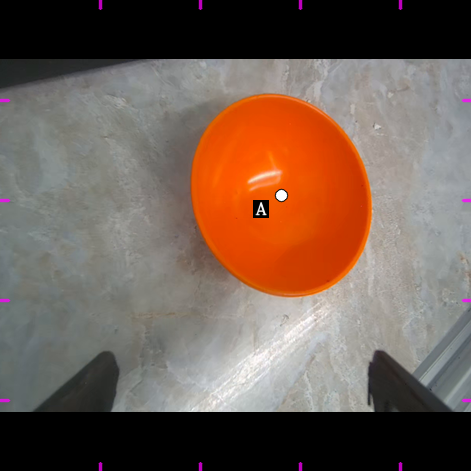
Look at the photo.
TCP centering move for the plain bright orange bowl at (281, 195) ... right 3.0 centimetres; up 1.6 centimetres
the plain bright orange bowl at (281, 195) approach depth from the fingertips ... 11.2 centimetres
